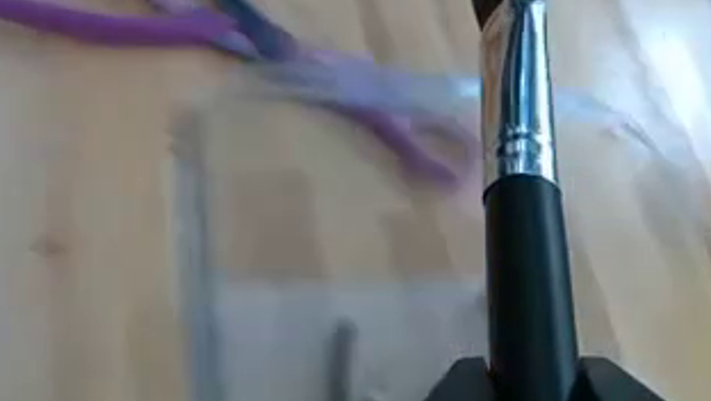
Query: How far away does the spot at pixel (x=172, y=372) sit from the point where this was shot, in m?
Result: It's roughly 0.259m from the lens.
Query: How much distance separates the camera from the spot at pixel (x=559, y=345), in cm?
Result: It's roughly 9.6cm from the lens.
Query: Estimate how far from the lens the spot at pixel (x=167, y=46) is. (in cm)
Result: Approximately 32.3cm.
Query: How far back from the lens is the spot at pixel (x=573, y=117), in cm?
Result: 38.4cm or so.
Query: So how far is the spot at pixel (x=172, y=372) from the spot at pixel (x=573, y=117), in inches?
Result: 9.3in
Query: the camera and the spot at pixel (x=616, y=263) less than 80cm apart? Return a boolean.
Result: true
